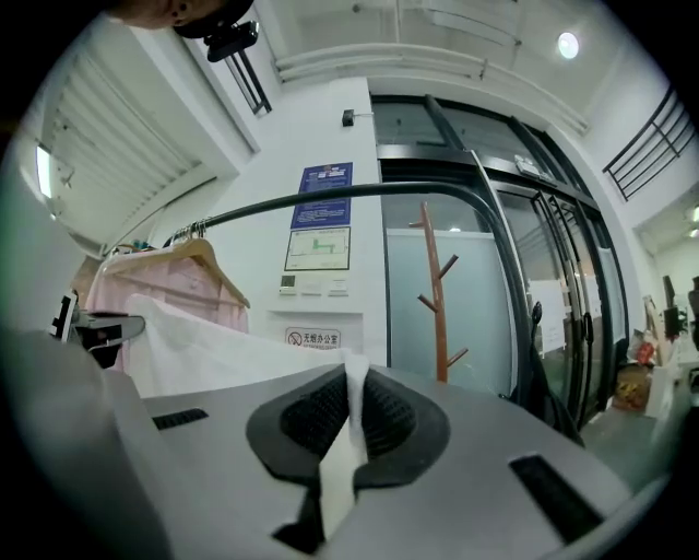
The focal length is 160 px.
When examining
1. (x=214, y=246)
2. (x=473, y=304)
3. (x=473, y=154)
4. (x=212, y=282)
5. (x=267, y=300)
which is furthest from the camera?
(x=473, y=154)

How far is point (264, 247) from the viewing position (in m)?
0.762

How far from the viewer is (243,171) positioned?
1003 mm

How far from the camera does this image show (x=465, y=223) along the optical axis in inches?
46.00

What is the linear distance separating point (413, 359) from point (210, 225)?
1.122 meters

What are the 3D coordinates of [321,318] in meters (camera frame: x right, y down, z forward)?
(-0.136, 0.155, 0.667)

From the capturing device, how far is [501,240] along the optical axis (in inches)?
9.18

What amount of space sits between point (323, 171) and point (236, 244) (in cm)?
65.3

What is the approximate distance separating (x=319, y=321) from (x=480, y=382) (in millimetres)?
1085

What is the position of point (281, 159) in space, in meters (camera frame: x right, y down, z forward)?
(-0.522, -0.870, 0.963)

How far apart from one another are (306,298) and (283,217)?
0.461 metres

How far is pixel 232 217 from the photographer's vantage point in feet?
1.169

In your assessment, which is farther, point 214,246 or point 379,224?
point 214,246

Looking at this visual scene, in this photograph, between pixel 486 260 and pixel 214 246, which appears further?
pixel 486 260

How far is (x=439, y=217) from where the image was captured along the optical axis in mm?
1201

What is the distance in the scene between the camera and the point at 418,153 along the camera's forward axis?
1160 millimetres

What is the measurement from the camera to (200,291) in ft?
1.163

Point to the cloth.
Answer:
[208,348]

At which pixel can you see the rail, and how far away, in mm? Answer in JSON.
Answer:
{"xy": [359, 189], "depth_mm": 313}
